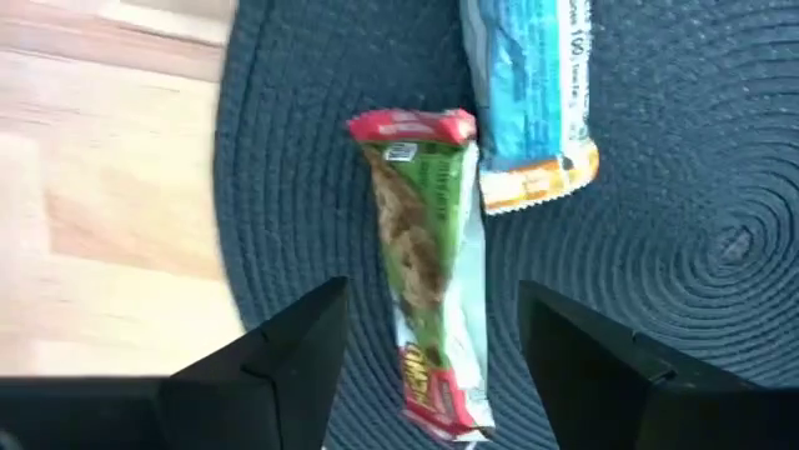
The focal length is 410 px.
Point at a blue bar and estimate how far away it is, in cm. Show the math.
Location: (531, 86)
Endpoints: (478, 107), (588, 102)
Size in the image = √((588 - 478)² + (107 - 102)²) = 110 px
Real size ≈ 3.3 cm
Depth = focal length × real size / size in the image = 410 × 3.3 / 110 = 12.3 cm
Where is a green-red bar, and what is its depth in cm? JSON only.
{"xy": [425, 261], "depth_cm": 13.2}
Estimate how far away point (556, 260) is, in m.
0.165
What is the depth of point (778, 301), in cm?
17.8
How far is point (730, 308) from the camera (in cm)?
17.8
